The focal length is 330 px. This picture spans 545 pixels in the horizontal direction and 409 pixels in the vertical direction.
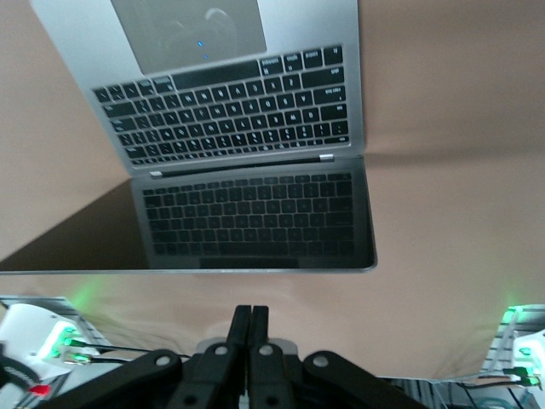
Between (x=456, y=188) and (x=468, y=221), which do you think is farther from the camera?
(x=468, y=221)

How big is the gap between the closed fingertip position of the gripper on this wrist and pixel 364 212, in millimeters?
136

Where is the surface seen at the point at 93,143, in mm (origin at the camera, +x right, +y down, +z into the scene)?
(-231, -79, 416)

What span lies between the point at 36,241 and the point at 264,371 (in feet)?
0.941

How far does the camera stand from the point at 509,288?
46.9cm

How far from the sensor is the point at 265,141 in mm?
372

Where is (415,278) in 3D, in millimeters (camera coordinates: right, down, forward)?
(207, 107, 484)

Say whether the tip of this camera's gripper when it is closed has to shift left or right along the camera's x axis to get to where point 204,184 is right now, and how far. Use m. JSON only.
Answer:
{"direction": "left", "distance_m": 0.070}

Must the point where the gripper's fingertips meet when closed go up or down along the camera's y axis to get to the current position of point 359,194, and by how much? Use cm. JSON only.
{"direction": "up", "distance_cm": 6.9}

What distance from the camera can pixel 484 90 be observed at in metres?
0.313

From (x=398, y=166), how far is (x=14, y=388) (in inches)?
31.74

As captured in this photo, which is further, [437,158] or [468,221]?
[468,221]

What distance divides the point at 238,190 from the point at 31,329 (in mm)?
644

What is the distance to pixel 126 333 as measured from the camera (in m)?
0.737

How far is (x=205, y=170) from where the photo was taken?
1.347ft

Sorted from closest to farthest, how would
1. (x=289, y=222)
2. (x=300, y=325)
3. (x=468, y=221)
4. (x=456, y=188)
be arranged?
(x=289, y=222) < (x=456, y=188) < (x=468, y=221) < (x=300, y=325)

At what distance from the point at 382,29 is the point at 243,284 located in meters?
0.419

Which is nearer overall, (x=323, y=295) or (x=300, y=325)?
(x=323, y=295)

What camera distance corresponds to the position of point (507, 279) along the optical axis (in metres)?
0.458

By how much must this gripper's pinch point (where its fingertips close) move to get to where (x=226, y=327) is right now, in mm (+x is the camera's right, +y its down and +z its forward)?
(-84, 181, 486)

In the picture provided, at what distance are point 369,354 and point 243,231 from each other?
0.495 meters

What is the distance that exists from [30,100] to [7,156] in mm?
115

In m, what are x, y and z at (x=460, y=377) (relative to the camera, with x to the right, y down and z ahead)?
(0.360, 0.332, 0.632)

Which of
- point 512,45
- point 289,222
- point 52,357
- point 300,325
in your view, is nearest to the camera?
point 289,222

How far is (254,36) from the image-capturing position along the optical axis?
0.998ft

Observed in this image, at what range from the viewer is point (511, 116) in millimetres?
324

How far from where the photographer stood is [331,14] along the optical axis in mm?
284
